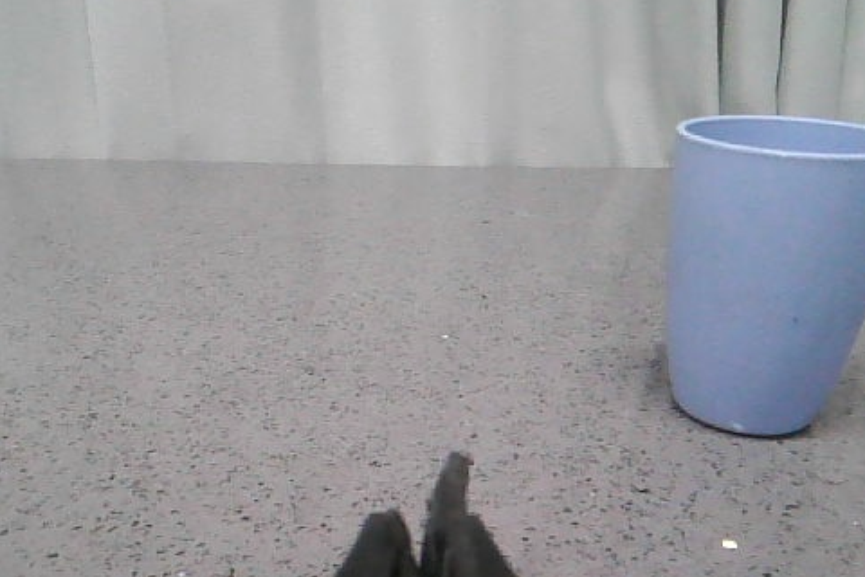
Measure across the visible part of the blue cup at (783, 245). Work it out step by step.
Real span ~ 12.3 cm
Edge pixels: (758, 437), (801, 117)
Span in pixels = sqrt((801 - 758)**2 + (437 - 117)**2) = 323 px
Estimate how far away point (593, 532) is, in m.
0.271
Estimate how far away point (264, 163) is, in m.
0.761
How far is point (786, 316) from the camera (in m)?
0.300
